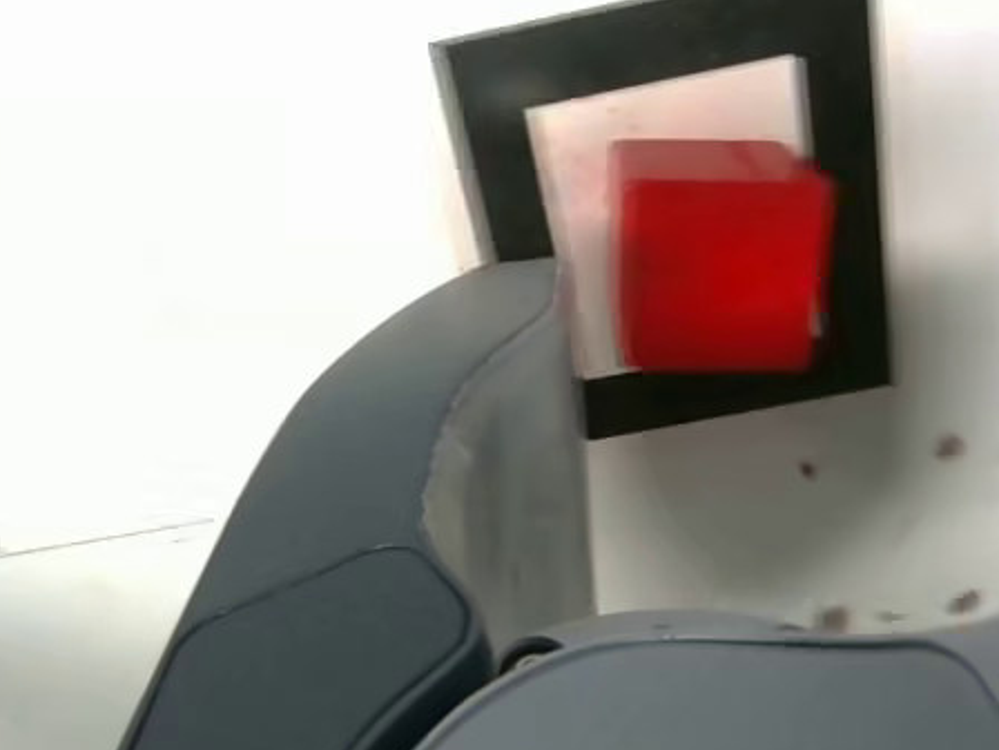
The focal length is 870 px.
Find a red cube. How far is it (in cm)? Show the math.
Pixel: (721, 219)
Endpoints: (616, 256), (826, 256)
Apparent span = 826 - 616 = 210 px
Actual span ≈ 4.2 cm
Distance from the camera = focal length × actual span / apparent span = 870 × 4.2 / 210 = 17.4 cm
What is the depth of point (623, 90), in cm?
19.8
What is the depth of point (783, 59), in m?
0.20
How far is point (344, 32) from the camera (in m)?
0.19
